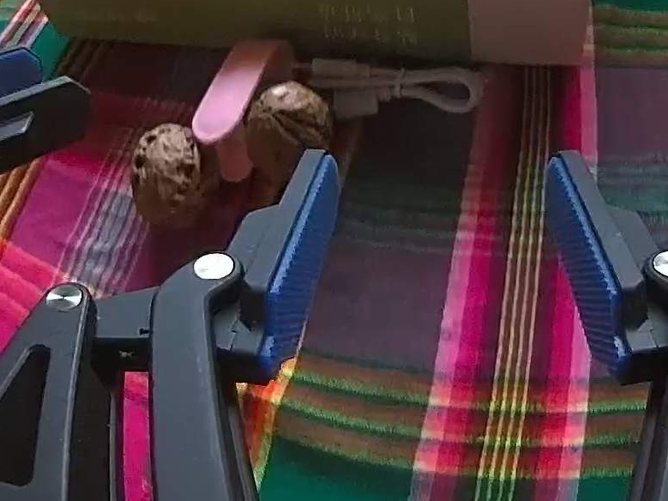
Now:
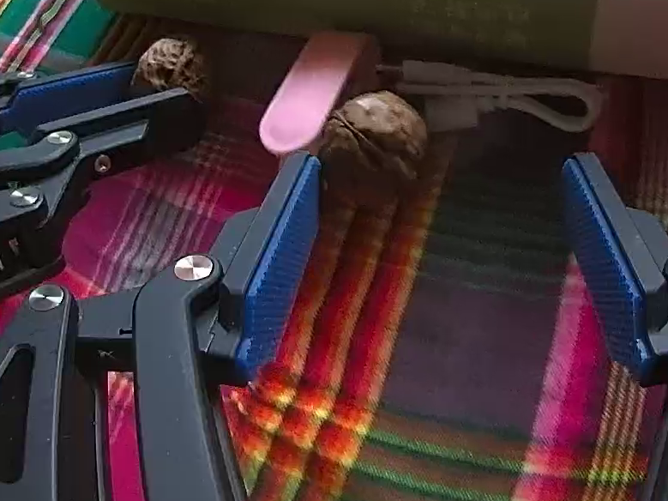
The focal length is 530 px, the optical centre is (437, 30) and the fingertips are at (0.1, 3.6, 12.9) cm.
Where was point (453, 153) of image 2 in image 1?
[358, 136]
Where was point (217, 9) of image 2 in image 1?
[160, 28]
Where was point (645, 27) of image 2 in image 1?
[514, 18]
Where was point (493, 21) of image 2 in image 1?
[386, 22]
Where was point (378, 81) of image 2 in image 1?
[292, 78]
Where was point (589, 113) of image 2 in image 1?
[472, 96]
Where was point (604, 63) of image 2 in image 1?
[483, 52]
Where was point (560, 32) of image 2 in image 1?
[444, 27]
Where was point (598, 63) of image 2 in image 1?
[478, 52]
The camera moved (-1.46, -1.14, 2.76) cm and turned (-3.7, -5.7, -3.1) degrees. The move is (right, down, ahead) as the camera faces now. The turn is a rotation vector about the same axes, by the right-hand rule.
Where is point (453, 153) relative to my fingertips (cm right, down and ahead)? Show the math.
In image 1: (358, 136)
Lens distortion: small
Corrected for the turn = (358, 136) rotated by (3.7, 5.7, 3.1) degrees = (407, 97)
Disparity in y = 97 - 153 = -56 px
Pixels from centre = 97 - 30 = 67 px
Depth = (focal length * move down - pixels from centre * move ahead) / disparity = (530 * (-1.14) - 67 * 2.76) / (-56) = (-604.2 - 184.92) / (-56) = -789.12 / (-56) = 14.1 cm
Right of the camera = (x - centre x) * depth / focal length = (453 - 437) * 14.1 / 530 = 0.4 cm
Down from the camera = (y - centre y) * depth / focal length = (153 - 30) * 14.1 / 530 = 3.3 cm
Offset = (right, down, depth) - fingertips = (0.4, 3.3, 14.1) - (0.1, 3.6, 12.9) = (0.3, -0.3, 1.2) cm
Between the fingers? maybe
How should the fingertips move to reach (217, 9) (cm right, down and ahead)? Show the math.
In image 1: (160, 28)
Lens distortion: large, but it has little effect on this depth
Corrected for the turn = (160, 28) rotated by (3.7, 5.7, 3.1) degrees = (225, -18)
Disparity in y = -18 - 9 = -27 px
Pixels from centre = -18 - 30 = -48 px
Depth = (focal length * move down - pixels from centre * move ahead) / disparity = (530 * (-1.14) - (-48) * 2.76) / (-27) = (-604.2 - (-132.48)) / (-27) = -471.72 / (-27) = 17.5 cm
Right of the camera ~ -7.8 cm
Down from the camera ~ -0.8 cm
Offset = (right, down, depth) - fingertips = (-7.8, -0.8, 17.5) - (0.1, 3.6, 12.9) = (-7.9, -4.4, 4.6) cm
Between the fingers? no
